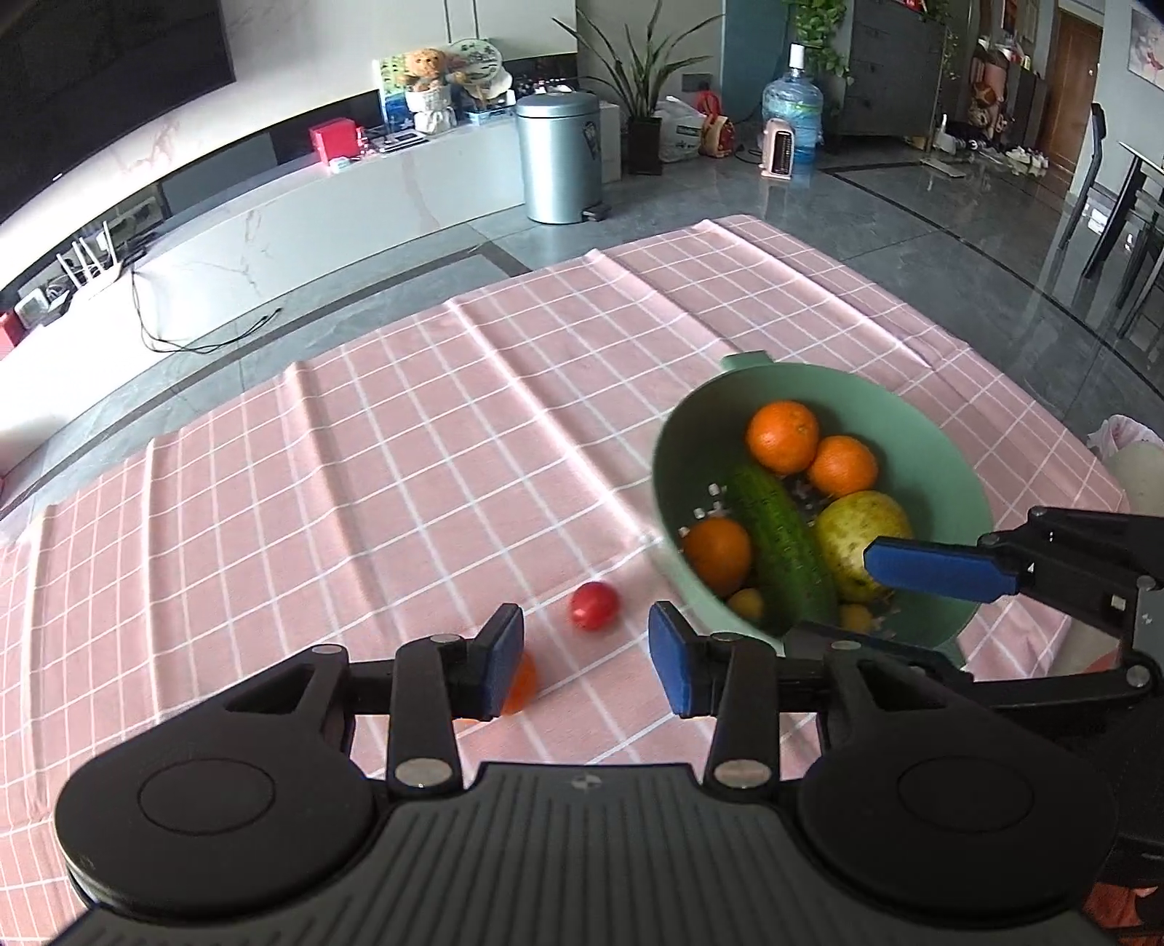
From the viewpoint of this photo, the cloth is 380 mm away.
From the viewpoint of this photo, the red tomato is 284 mm away.
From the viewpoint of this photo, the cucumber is 265 mm away.
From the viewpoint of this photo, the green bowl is 289 mm away.
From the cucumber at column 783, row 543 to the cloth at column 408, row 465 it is 261 mm.
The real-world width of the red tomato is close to 29 mm.
